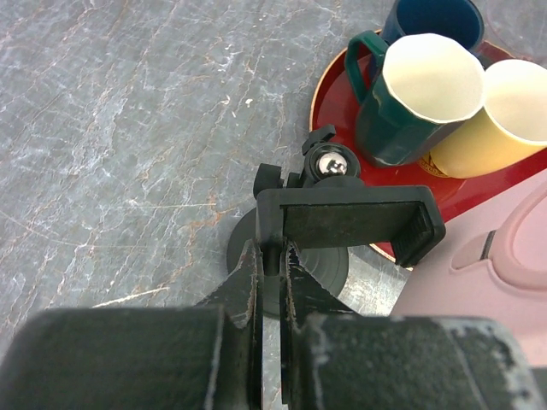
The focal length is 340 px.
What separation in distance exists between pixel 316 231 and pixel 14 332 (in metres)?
0.292

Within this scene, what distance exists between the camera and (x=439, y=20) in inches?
13.64

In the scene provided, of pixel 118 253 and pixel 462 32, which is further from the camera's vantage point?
pixel 462 32

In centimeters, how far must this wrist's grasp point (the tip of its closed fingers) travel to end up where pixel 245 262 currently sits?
3.6

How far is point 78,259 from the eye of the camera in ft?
0.989

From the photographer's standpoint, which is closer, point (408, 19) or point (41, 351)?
point (41, 351)

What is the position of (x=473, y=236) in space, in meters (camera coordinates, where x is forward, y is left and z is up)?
(0.122, -0.072, -0.011)

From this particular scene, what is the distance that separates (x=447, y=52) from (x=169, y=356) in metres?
0.307

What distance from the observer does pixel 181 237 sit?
31.7cm

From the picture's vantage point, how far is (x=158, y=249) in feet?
1.021

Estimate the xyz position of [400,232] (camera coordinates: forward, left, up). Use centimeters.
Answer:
(14.8, -5.4, -1.2)

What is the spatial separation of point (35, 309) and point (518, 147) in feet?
1.395

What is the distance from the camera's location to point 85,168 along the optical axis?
0.327 meters

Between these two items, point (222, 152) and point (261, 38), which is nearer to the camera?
point (222, 152)

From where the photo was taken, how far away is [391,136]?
280 mm

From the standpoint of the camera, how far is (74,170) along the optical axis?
0.325 metres

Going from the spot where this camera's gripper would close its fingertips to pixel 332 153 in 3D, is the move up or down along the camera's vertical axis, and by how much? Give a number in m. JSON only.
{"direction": "up", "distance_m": 0.043}

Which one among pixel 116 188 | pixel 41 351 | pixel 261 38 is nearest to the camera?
pixel 41 351

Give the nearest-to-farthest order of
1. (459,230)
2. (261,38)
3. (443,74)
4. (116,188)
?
(459,230) → (443,74) → (116,188) → (261,38)

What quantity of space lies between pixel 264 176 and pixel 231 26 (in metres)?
0.297

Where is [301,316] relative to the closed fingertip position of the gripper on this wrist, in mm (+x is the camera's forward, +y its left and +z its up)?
(-79, -6, -5)

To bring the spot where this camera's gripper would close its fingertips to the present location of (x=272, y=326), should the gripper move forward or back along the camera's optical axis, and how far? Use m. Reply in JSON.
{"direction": "back", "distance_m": 0.064}

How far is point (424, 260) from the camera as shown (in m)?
0.144

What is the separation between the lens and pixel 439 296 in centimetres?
11.6

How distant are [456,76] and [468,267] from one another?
0.206 meters

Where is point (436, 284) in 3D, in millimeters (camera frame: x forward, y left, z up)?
(122, -58, -29)

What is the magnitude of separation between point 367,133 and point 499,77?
0.115 meters
